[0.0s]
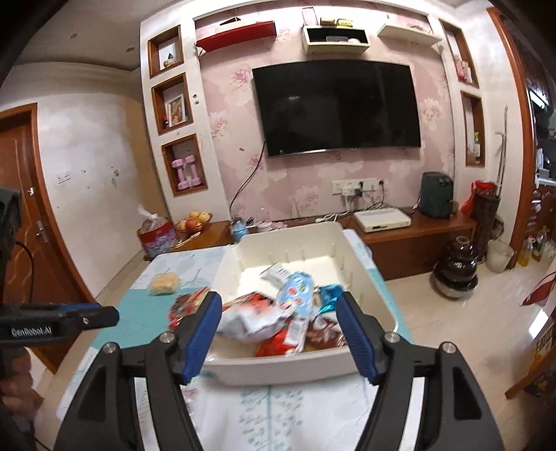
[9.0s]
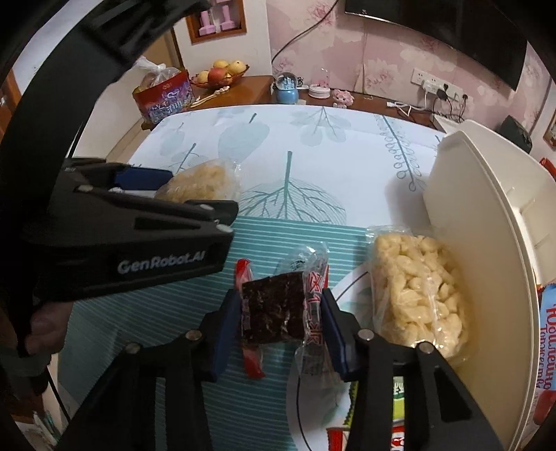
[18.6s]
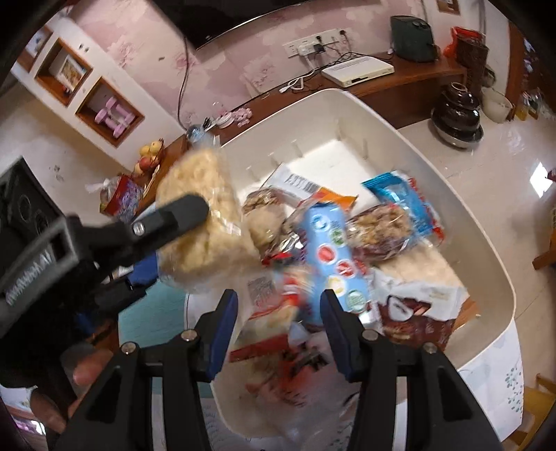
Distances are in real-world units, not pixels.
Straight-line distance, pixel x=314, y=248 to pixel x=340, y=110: 8 in.
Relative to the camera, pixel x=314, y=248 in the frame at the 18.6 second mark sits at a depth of 7 in.
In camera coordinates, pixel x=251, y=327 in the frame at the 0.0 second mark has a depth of 8 in.
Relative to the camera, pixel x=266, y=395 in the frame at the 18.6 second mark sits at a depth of 4 in.
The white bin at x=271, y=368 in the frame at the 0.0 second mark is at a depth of 8 in.
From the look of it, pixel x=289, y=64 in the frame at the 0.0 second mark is 39 in from the camera.
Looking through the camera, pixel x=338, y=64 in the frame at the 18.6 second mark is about 33 in away.
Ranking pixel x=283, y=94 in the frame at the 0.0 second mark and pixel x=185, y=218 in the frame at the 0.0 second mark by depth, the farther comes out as pixel x=185, y=218 in the frame at the 0.0 second mark.
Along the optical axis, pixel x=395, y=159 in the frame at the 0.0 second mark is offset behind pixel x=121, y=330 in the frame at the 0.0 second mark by 36 in.
